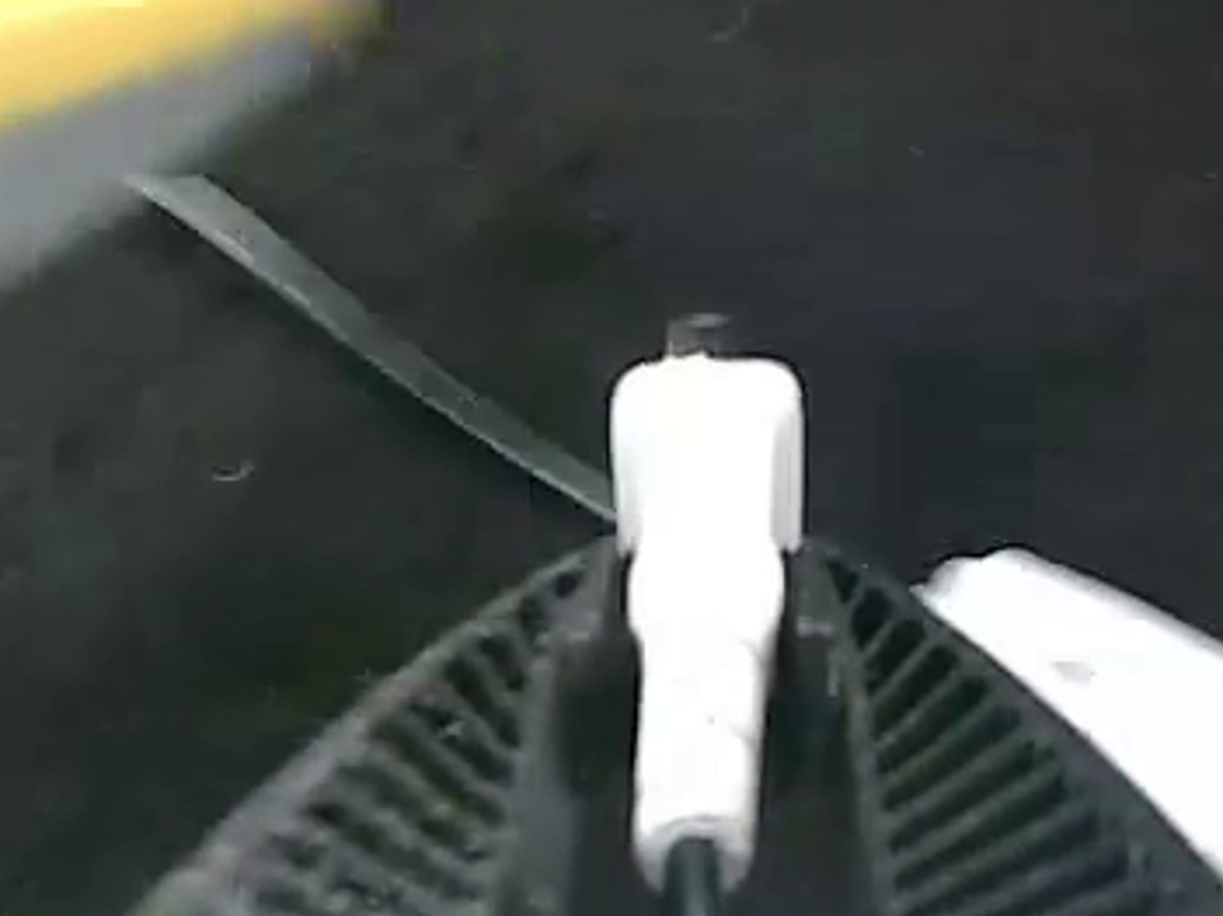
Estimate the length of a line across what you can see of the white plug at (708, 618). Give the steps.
Real size: about 1.2 cm
Opposite edges: (628, 618), (782, 618)
Size in the image = 782 - 628 = 154 px
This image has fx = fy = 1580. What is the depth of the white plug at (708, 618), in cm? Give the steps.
Distance = focal length * real size / size in the image = 1580 * 1.2 / 154 = 12.3 cm
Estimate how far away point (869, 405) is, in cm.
20.6
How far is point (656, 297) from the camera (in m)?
0.213
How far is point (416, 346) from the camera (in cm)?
21.3
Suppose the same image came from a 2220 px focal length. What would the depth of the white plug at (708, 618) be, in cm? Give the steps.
Distance = focal length * real size / size in the image = 2220 * 1.2 / 154 = 17.3 cm
